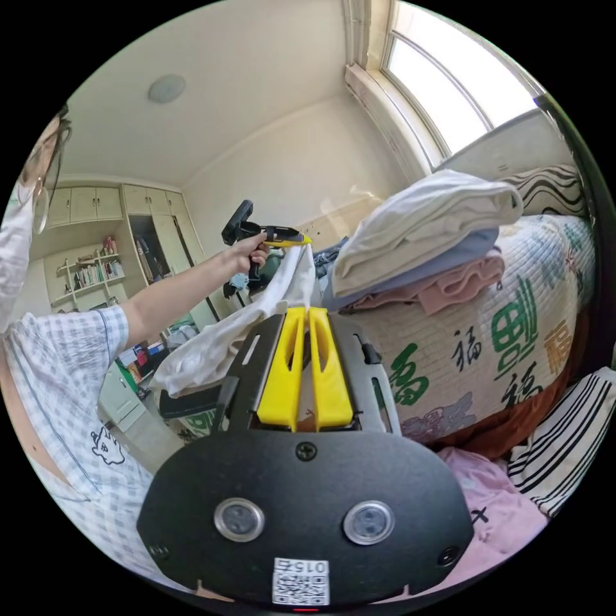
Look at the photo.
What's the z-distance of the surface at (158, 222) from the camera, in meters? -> About 2.063 m.
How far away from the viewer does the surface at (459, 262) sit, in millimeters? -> About 212 mm.
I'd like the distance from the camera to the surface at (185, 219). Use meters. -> About 2.634 m.
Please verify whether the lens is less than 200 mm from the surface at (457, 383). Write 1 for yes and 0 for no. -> 0
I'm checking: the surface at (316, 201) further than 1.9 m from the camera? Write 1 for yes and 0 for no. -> 1
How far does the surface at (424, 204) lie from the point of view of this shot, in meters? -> About 0.196 m.
